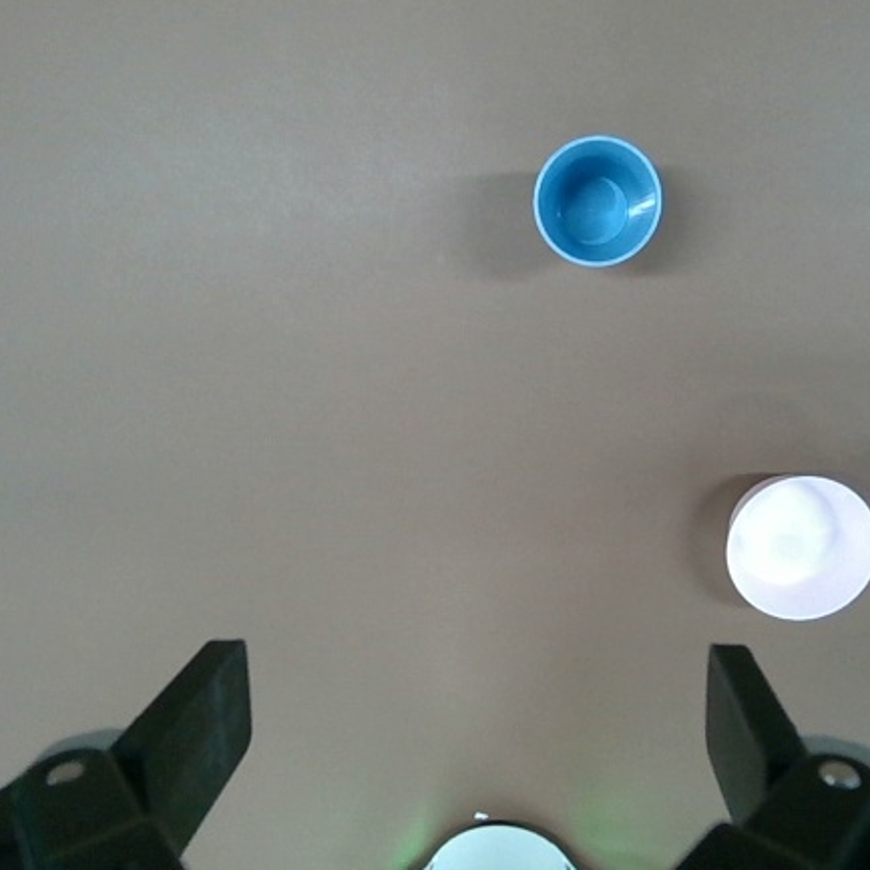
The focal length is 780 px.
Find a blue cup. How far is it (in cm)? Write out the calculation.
Pixel: (597, 191)
Endpoints: (553, 156), (642, 245)
Apparent size = √((642 − 553)² + (245 − 156)²) = 126 px
Real size ≈ 9.4 cm
Distance from the camera = focal length × real size / apparent size = 780 × 9.4 / 126 = 58.2 cm
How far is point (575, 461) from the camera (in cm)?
64.3
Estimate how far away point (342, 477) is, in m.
0.652
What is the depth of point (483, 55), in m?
0.588
